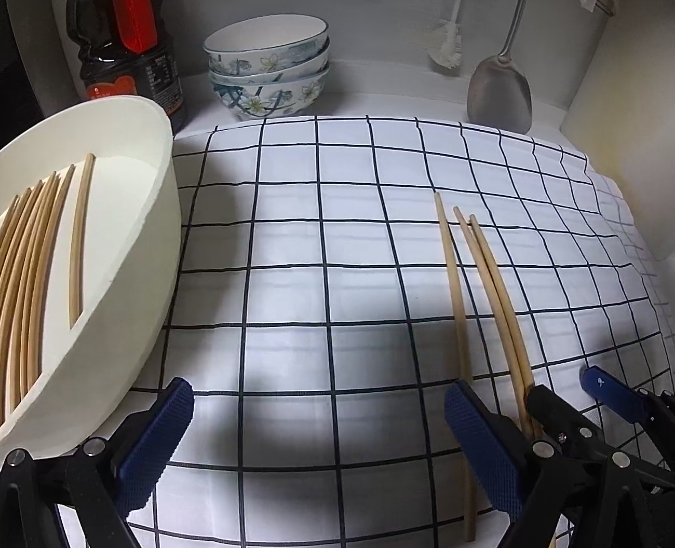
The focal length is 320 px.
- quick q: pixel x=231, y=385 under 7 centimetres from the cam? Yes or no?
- No.
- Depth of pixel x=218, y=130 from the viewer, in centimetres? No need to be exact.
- Approx. 26 centimetres.
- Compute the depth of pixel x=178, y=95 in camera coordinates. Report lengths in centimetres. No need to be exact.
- Approx. 27 centimetres.
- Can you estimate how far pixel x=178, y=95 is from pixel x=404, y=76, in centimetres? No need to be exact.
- Approx. 27 centimetres.
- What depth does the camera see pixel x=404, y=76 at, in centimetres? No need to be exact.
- Approx. 34 centimetres.
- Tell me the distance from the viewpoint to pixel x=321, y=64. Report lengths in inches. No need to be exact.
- Approx. 10 inches.
